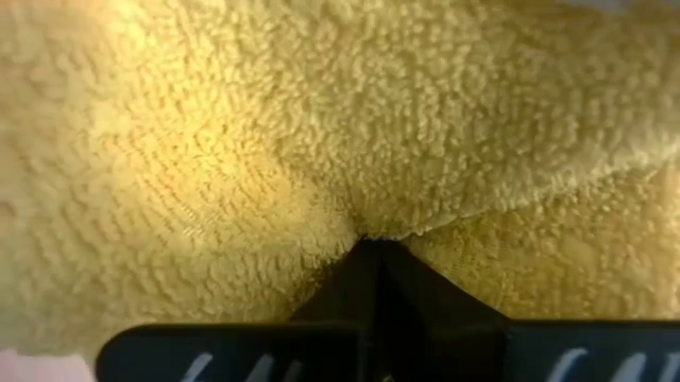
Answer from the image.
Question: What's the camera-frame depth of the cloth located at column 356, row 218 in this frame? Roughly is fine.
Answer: 0.11 m

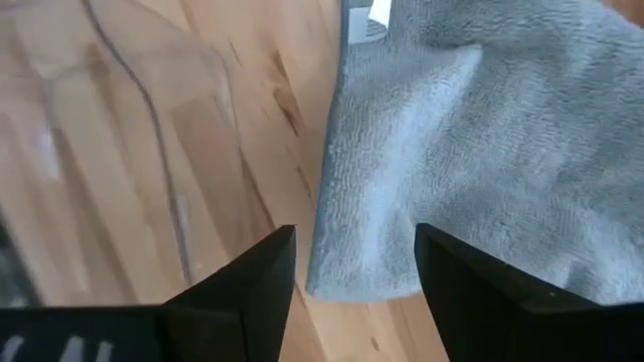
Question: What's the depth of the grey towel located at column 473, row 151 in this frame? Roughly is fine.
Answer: 0.18 m

